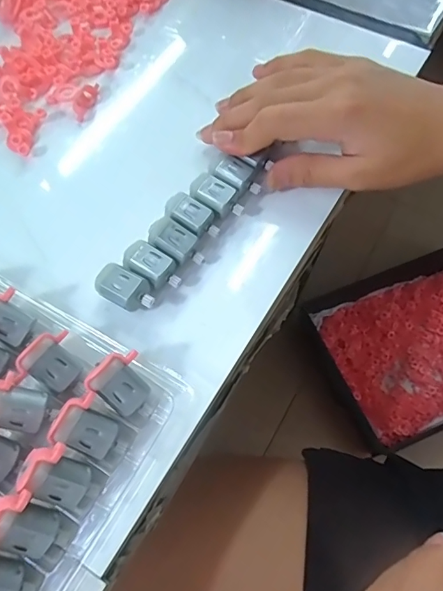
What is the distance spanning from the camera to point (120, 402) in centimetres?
21.9

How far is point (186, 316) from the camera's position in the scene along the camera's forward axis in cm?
25.6

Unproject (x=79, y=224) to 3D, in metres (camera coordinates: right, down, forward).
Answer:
(-0.086, -0.043, 0.283)

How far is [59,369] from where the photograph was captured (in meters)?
0.226

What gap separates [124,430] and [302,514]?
0.617 ft

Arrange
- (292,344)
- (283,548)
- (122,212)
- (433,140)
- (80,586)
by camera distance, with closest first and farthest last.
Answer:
(80,586)
(433,140)
(122,212)
(283,548)
(292,344)

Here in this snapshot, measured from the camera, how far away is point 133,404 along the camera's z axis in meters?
0.221

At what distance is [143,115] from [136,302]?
0.152 meters

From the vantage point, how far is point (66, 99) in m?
0.328

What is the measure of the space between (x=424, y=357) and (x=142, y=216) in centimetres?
94.7

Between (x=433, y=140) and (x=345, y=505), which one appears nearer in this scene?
(x=433, y=140)

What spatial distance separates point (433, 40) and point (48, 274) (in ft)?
1.155

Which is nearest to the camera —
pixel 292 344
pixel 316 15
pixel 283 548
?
pixel 283 548

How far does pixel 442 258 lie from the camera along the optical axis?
3.793ft

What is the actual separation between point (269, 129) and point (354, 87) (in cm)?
5.0

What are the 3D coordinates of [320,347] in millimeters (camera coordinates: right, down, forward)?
(206, 109, 972)

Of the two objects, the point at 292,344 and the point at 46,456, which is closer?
the point at 46,456

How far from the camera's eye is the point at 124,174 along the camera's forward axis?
0.300 m

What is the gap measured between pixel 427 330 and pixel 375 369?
16.8 centimetres

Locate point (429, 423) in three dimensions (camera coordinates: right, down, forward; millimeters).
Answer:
(438, 270, 982)

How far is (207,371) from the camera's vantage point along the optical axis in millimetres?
242

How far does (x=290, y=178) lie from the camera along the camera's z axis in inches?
11.09

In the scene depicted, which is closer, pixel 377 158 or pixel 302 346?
pixel 377 158
